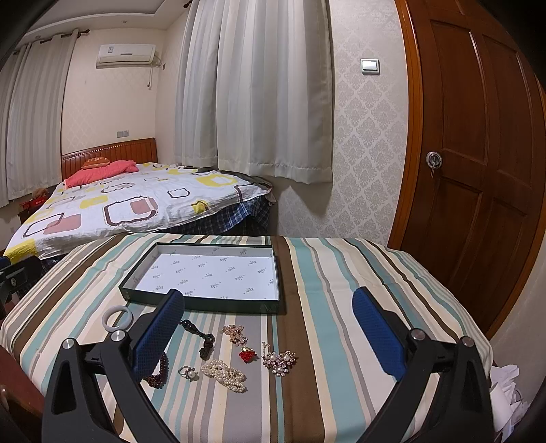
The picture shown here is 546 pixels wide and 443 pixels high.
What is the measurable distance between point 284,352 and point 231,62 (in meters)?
1.517

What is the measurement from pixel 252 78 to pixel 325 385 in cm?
128.1

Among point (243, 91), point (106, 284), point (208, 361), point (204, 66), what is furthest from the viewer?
point (204, 66)

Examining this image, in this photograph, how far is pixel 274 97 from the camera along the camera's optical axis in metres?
0.957

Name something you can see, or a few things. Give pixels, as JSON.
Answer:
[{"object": "wooden door", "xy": [478, 153]}]

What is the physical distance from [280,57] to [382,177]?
32.61 inches

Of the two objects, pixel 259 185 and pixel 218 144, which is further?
pixel 218 144

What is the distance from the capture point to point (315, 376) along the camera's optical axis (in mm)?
246

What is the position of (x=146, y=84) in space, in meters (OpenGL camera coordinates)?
(-1.666, 2.072, -1.987)

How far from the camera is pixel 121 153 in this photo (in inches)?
82.13

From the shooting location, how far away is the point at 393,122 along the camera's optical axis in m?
0.668

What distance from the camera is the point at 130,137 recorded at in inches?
85.12

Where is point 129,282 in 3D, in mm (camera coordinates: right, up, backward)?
(-304, -108, -381)

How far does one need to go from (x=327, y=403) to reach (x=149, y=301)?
0.359 metres

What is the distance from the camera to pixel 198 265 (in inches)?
19.70

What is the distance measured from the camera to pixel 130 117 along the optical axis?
203.8 cm

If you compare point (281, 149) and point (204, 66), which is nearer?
point (281, 149)

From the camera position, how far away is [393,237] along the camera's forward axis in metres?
0.820
